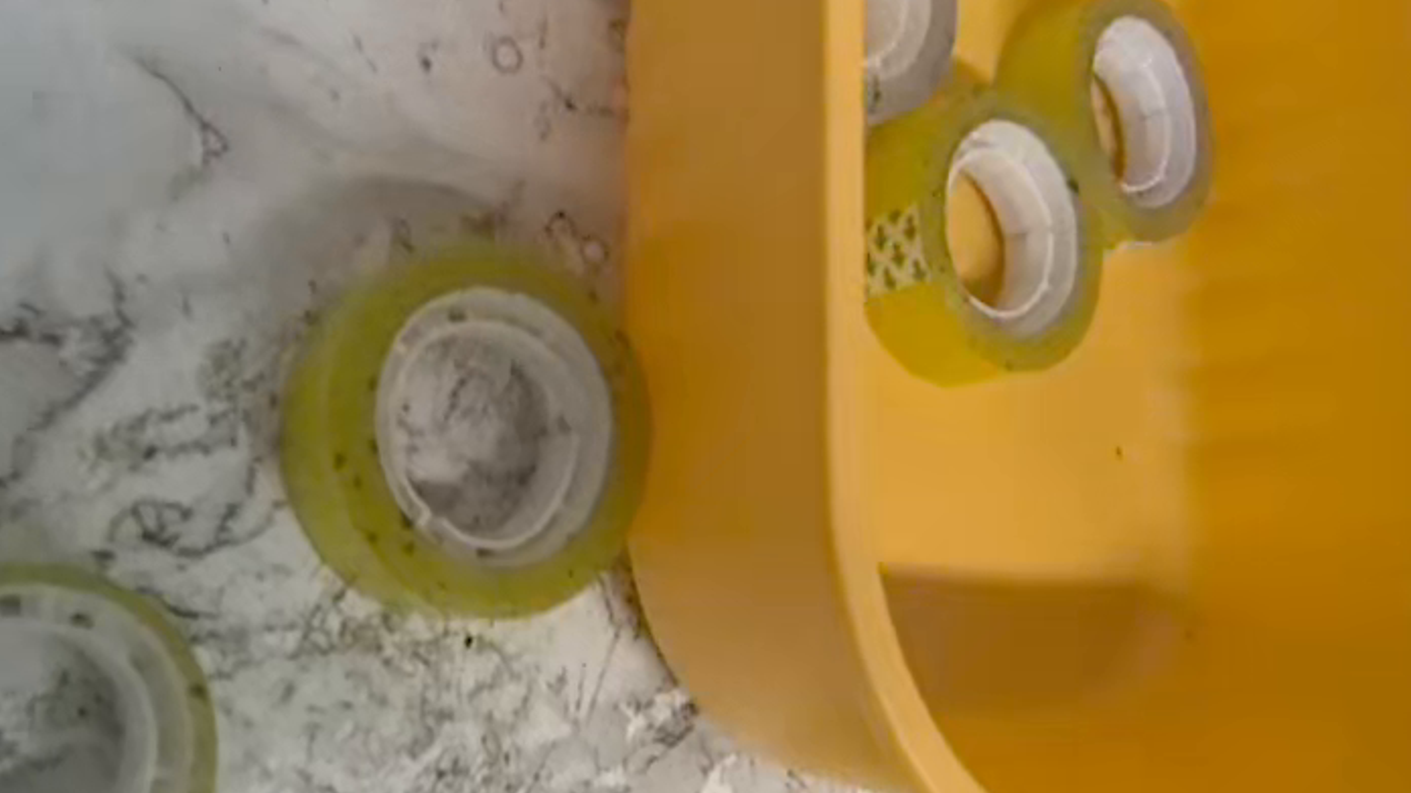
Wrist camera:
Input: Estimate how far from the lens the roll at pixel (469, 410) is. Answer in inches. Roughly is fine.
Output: 7 inches.
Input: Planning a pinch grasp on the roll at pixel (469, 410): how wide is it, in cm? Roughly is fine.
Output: 5 centimetres.
